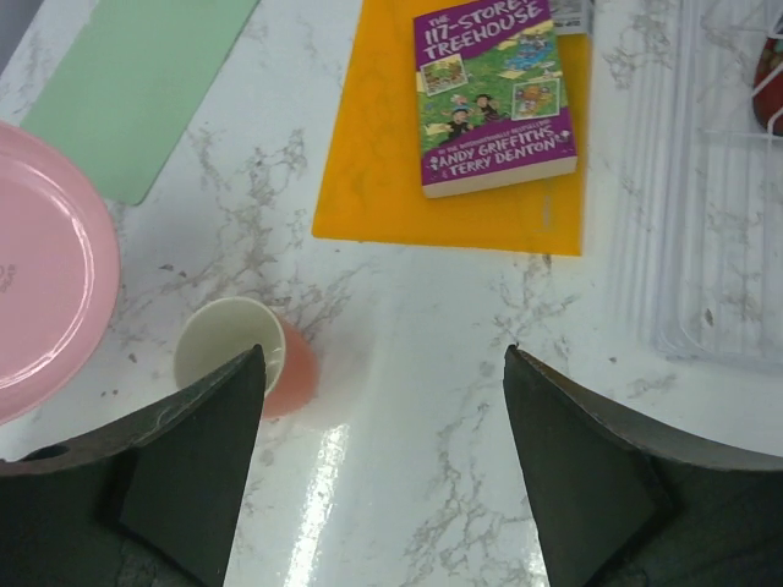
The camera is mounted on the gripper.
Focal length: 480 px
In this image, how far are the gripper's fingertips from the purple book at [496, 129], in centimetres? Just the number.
32.5
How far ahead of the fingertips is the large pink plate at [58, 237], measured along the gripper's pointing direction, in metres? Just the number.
0.153
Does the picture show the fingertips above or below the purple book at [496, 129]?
Below.
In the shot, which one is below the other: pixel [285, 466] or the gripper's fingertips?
Pixel [285, 466].
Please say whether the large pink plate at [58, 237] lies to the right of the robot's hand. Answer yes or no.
No.
